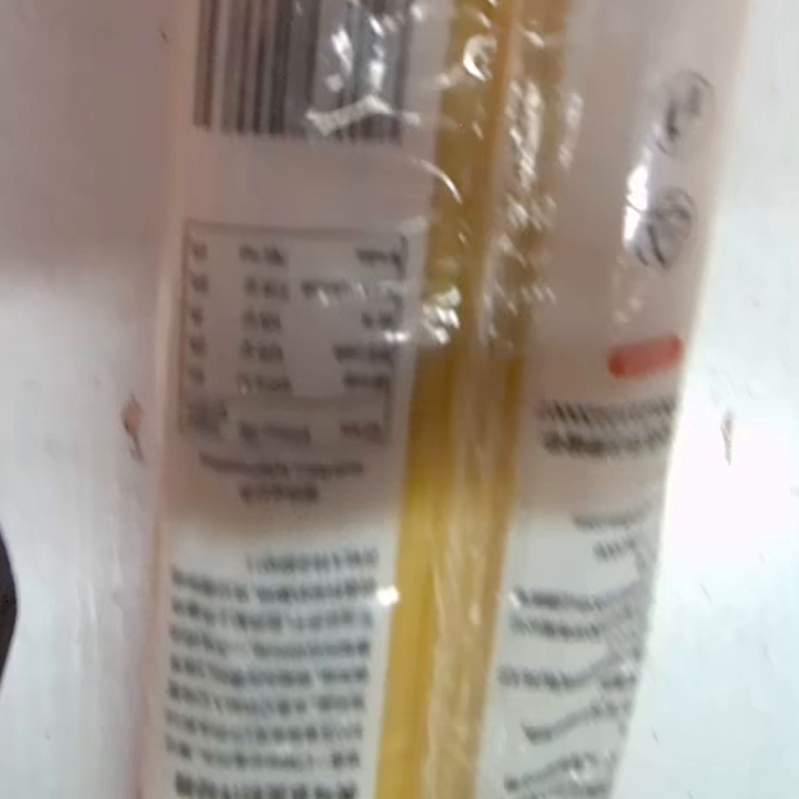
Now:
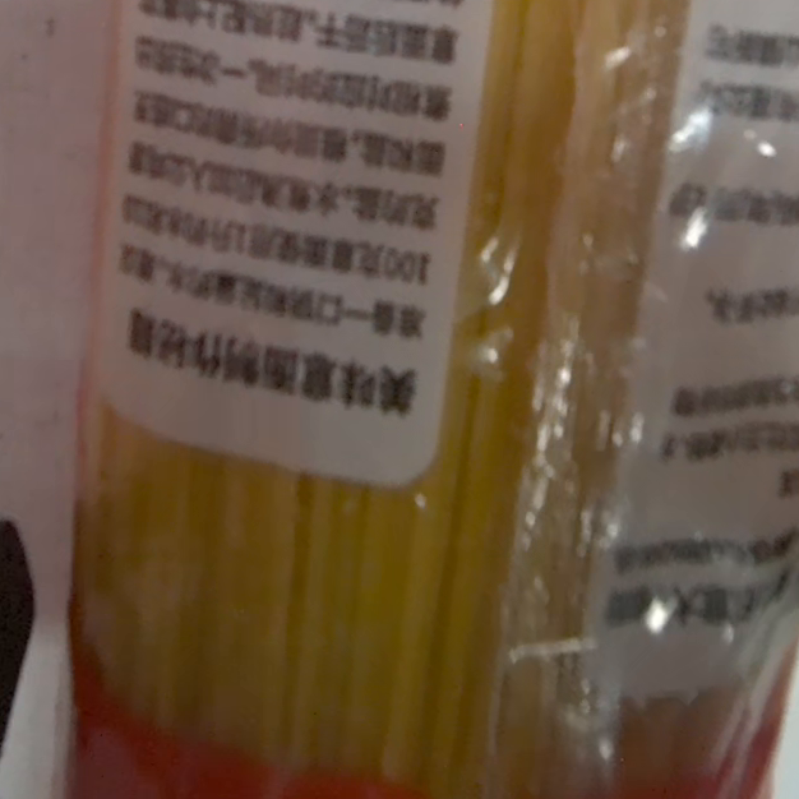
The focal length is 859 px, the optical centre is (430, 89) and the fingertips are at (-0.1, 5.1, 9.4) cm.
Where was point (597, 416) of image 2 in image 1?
[461, 796]
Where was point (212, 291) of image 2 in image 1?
[231, 762]
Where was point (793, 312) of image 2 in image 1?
[582, 724]
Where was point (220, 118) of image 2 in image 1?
[231, 672]
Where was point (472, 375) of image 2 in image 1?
[391, 776]
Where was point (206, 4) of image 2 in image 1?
[219, 614]
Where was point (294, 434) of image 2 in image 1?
out of view
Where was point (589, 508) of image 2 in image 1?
out of view
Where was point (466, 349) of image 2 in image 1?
[385, 764]
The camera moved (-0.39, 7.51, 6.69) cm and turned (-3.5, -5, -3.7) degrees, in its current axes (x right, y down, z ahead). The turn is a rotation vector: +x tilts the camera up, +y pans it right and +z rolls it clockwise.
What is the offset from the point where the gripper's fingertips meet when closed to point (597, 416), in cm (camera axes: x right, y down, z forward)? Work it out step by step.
Match in image 1: (461, 796)
Lens distortion: small, but non-square pixels can throw off triangulation
Estimated depth: about 8.0 cm
Right of the camera: about 1.5 cm
Down from the camera: about 2.8 cm
Offset = (right, down, depth) - fingertips = (1.5, 2.8, 8.0) - (-0.1, 5.1, 9.4) = (1.6, -2.3, -1.4) cm
Between the fingers? no
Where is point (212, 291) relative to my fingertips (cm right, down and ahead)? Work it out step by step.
Match in image 1: (231, 762)
Lens distortion: small, but non-square pixels can throw off triangulation
Estimated depth: about 8.1 cm
Right of the camera = (x - centre x) * depth / focal length = (212 - 430) * 8.1 / 859 = -2.1 cm
Down from the camera = (y - centre y) * depth / focal length = (291 - 89) * 8.1 / 859 = 1.9 cm
Offset = (right, down, depth) - fingertips = (-2.1, 1.9, 8.1) - (-0.1, 5.1, 9.4) = (-2.0, -3.2, -1.3) cm
Between the fingers? no
